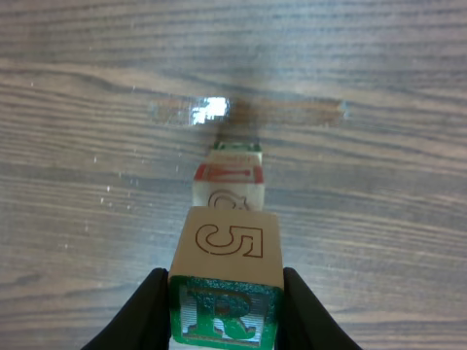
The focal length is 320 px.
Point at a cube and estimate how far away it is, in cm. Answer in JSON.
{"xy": [226, 273], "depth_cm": 8.2}
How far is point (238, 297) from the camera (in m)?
0.08
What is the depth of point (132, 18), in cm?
19.8
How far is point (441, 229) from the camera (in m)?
0.22
